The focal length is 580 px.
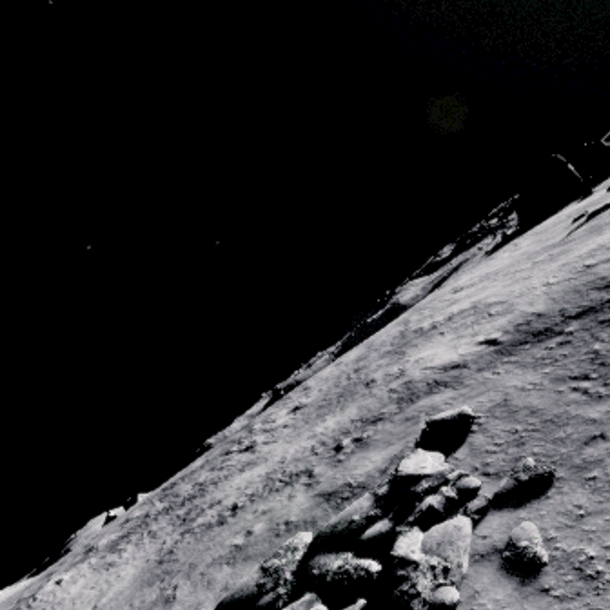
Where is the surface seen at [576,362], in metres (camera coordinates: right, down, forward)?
(6.52, 1.37, 13.34)

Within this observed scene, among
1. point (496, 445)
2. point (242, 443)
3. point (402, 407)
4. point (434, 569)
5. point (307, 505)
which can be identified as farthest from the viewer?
point (242, 443)

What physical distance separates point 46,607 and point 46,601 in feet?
2.49

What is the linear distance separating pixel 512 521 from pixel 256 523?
809 cm

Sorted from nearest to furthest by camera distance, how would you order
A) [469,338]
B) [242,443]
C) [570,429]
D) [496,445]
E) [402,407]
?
[570,429]
[496,445]
[402,407]
[469,338]
[242,443]

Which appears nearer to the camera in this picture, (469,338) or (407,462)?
(407,462)

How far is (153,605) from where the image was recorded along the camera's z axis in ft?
50.4

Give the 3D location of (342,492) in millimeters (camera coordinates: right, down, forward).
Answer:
(1015, 4188, 14301)

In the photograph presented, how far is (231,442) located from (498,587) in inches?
1033

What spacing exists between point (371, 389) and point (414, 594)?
569 inches

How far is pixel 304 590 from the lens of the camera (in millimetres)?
10816

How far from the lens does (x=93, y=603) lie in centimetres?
1956

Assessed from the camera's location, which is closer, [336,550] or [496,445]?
[336,550]

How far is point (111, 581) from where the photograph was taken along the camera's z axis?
20675 mm

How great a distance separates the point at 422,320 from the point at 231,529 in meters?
17.5

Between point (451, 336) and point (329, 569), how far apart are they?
44.7ft

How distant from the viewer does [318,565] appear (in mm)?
11060

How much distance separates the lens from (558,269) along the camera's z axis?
21927mm

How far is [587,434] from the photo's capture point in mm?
10482

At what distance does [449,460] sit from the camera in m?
12.5

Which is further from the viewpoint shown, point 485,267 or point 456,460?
point 485,267

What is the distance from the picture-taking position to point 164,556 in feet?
63.8

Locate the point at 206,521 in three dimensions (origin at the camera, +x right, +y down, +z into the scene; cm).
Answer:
(-275, 644, 2016)
